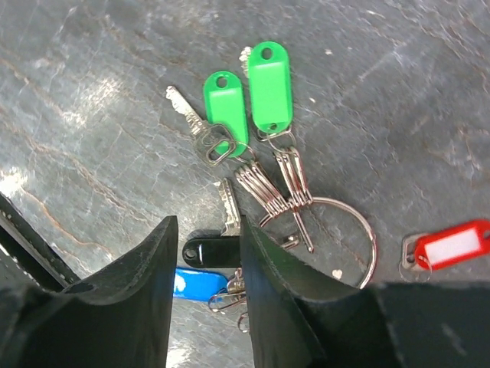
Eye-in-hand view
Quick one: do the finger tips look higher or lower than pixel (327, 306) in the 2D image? In the 2D image, the finger tips appear higher than pixel (327, 306).
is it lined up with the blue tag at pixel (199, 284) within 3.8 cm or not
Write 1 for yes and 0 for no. 0
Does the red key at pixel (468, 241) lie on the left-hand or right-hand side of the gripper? Hmm, right.
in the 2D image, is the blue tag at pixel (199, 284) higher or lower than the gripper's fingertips In the 2D image, the blue tag at pixel (199, 284) appears lower than the gripper's fingertips.
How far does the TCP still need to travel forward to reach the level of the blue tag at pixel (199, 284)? About 8 mm.
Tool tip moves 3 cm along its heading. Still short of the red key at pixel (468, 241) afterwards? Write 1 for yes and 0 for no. 0
